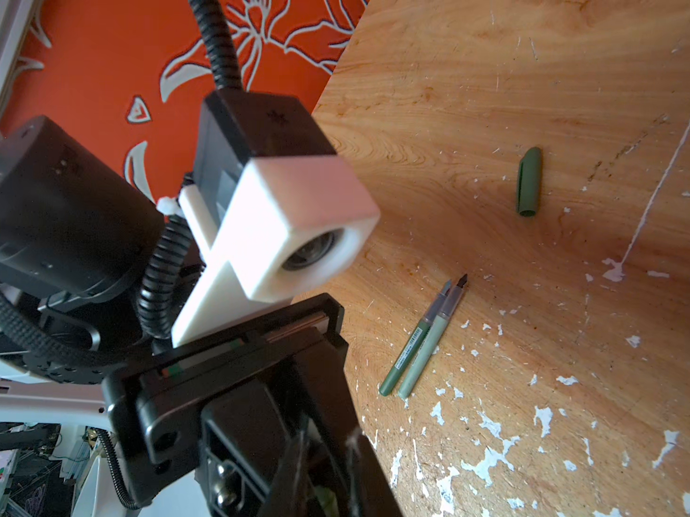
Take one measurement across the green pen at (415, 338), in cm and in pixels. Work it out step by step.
Real size ≈ 12.4 cm
Edges: (382, 395), (450, 280)
Apparent size = √((450 - 382)² + (395 - 280)²) = 134 px
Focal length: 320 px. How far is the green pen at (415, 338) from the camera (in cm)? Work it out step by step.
Depth = focal length · real size / apparent size = 320 · 12.4 / 134 = 29.6 cm
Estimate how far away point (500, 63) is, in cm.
34.5
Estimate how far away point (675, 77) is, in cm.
22.8
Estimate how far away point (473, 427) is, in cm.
25.3
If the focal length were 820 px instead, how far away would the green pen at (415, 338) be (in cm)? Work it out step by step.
Depth = focal length · real size / apparent size = 820 · 12.4 / 134 = 75.9 cm
